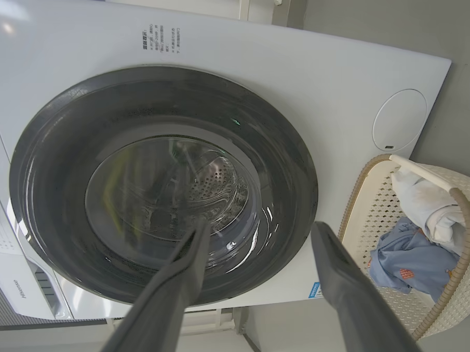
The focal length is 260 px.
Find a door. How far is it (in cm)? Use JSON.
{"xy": [50, 156], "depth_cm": 33.5}
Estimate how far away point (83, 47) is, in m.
0.304
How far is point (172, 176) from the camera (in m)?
0.462
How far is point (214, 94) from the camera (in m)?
0.309
